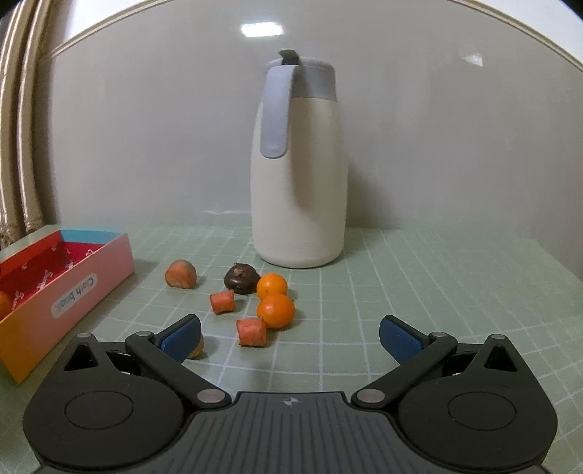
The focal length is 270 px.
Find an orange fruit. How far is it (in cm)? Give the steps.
Location: (276, 308)
Edges: (265, 297), (288, 323)
Size in the image = √((288 − 265)² + (323 − 297)²) = 35 px
Actual size ≈ 3.0 cm
Distance from the camera = focal length × actual size ÷ size in the image = 270 × 3.0 ÷ 35 = 23.1 cm
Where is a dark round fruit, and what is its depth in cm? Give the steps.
Location: (241, 279)
Edges: (236, 293), (246, 264)
Size in the image = √((246 − 236)² + (293 − 264)²) = 31 px
Actual size ≈ 3.3 cm
Distance from the camera = focal length × actual size ÷ size in the image = 270 × 3.3 ÷ 31 = 28.7 cm
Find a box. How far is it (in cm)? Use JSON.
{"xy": [73, 283], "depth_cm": 21.1}
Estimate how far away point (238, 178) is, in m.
0.506
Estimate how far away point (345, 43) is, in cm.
38.4
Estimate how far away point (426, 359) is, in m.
0.070
